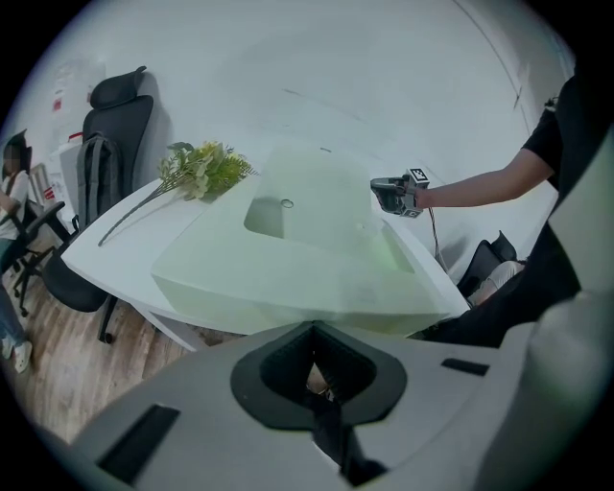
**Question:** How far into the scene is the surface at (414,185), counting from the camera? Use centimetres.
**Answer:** 36 centimetres.

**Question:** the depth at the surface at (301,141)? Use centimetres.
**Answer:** It's roughly 50 centimetres from the lens.

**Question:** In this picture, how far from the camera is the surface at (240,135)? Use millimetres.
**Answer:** Maybe 458 millimetres.

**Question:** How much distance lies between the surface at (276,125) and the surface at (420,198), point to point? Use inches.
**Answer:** About 22 inches.

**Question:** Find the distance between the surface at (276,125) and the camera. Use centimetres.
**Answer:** 45 centimetres or so.

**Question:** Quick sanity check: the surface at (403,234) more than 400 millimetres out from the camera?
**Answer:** yes

